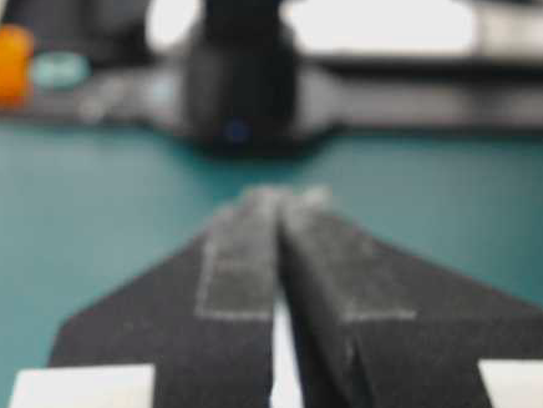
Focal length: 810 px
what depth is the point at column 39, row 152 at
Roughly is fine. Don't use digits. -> Seven hundred eighty millimetres.
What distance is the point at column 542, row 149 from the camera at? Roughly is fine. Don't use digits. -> Eight hundred fifty-three millimetres.
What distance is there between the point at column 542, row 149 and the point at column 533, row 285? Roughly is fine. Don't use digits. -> Two hundred forty-nine millimetres.
